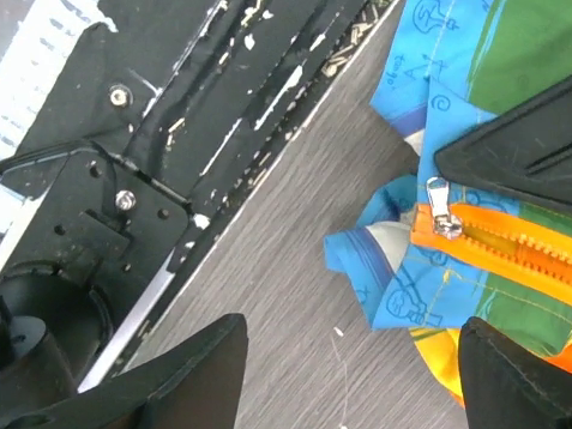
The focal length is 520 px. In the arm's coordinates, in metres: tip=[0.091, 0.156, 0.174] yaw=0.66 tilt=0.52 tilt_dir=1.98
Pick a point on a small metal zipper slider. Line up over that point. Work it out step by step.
Small metal zipper slider: pixel (449, 227)
Spot straight below the gripper: (313, 190)
Error right in the image: about 0.051 m
Error up in the image: about 0.006 m (measured in the arm's xy plane; from this camera angle, the point appears below the landing spot)
Image right, in the arm's axes = (cos(yaw), sin(yaw)) = (cos(0.66), sin(0.66)) = (0.790, 0.613)
Image up, in the arm's axes = (-sin(yaw), cos(yaw)) = (-0.613, 0.790)
Move = error right * image right + error up * image up = 0.051 * (0.790, 0.613) + 0.006 * (-0.613, 0.790) = (0.037, 0.036) m
New position = tip + move = (0.091, 0.156) + (0.037, 0.036) = (0.128, 0.192) m
Length of the move = sqrt(0.037^2 + 0.036^2) = 0.052 m
Already lined up (within 0.02 m)? 0.052 >= 0.02, so no
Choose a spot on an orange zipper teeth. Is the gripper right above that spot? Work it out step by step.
Orange zipper teeth: pixel (523, 271)
Spot straight below the gripper: (313, 190)
Error right in the image: about 0.081 m
Error up in the image: about -0.013 m
Image right, in the arm's axes = (cos(yaw), sin(yaw)) = (cos(0.66), sin(0.66)) = (0.790, 0.613)
Image up, in the arm's axes = (-sin(yaw), cos(yaw)) = (-0.613, 0.790)
Move = error right * image right + error up * image up = 0.081 * (0.790, 0.613) + (-0.013) * (-0.613, 0.790) = (0.072, 0.039) m
New position = tip + move = (0.091, 0.156) + (0.072, 0.039) = (0.163, 0.195) m
Length of the move = sqrt(0.072^2 + 0.039^2) = 0.082 m
Lined up (within 0.02 m)? 0.082 >= 0.02, so no
